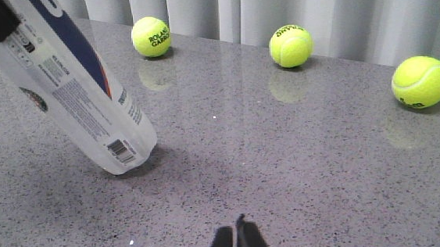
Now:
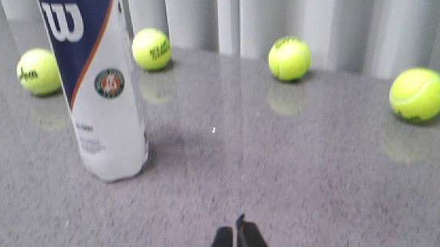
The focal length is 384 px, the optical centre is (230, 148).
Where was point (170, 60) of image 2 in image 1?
[170, 48]
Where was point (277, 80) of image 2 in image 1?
[278, 67]
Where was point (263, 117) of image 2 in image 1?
[264, 104]
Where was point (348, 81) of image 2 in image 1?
[349, 69]
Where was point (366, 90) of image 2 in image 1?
[367, 77]
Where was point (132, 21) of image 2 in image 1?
[132, 10]
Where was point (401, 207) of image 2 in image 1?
[402, 193]
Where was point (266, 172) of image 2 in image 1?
[267, 158]
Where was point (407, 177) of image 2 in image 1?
[408, 163]
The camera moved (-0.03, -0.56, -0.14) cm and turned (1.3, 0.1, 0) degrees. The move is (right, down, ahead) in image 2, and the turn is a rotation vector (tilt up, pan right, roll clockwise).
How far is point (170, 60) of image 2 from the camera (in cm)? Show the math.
Same point in image 1: (170, 48)
Lens distortion: small
Corrected for the turn = (170, 48) rotated by (-1.3, -0.1, 0) degrees = (170, 57)
Disparity in y = 57 - 60 = -3 px, too small to triangulate
Depth ≈ 74.0 cm
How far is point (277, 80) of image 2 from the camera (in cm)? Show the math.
Same point in image 1: (278, 67)
Lens distortion: small
Corrected for the turn = (278, 67) rotated by (-1.3, -0.1, 0) degrees = (277, 76)
Disparity in y = 76 - 80 = -4 px, too small to triangulate
Depth ≈ 65.4 cm
